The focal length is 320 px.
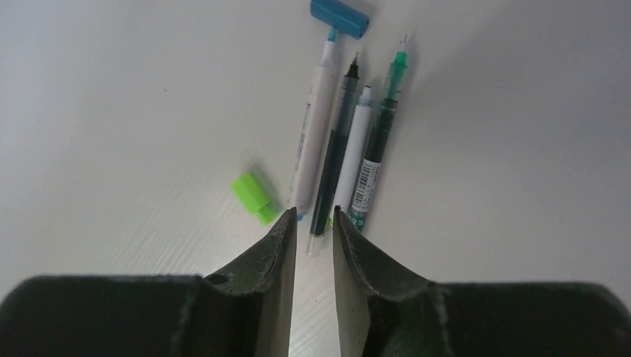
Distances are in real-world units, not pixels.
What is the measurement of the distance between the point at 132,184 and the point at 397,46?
0.215 metres

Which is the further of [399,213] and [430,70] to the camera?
[399,213]

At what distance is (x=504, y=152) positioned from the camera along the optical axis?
0.528ft

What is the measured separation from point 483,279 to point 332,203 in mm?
95

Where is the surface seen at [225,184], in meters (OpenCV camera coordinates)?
(-0.064, 0.004, 0.220)

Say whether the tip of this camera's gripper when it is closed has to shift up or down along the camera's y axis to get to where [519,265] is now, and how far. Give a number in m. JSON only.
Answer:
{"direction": "down", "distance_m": 0.030}

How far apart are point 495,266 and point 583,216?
0.048 m

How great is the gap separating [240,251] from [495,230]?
0.535 feet

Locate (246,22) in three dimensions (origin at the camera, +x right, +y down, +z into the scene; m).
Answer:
(-0.042, -0.092, 0.188)

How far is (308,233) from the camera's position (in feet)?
0.682

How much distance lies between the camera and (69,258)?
297mm

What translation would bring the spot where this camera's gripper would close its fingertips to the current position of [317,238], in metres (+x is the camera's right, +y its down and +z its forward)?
(0.001, 0.022, 0.057)

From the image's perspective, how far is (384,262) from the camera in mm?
86

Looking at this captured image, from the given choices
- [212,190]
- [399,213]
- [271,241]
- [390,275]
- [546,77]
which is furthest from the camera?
[212,190]

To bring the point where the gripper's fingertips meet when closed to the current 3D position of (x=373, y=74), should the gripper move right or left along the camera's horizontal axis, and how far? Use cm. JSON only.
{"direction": "right", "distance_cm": 3.1}

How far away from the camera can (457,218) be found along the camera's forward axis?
6.92 inches

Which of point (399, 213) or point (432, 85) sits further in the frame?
point (399, 213)

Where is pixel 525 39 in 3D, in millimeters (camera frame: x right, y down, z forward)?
(96, -65, 147)

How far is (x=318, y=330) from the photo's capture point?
224 mm

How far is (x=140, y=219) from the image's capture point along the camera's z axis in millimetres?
254

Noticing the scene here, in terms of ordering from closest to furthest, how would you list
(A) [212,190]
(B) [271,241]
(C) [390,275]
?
(C) [390,275]
(B) [271,241]
(A) [212,190]

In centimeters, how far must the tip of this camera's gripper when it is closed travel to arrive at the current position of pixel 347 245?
5.3

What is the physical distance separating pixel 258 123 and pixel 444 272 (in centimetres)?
14.3

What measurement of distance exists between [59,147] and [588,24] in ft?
1.179

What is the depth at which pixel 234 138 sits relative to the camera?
209 millimetres

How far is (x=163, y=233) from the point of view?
0.819ft
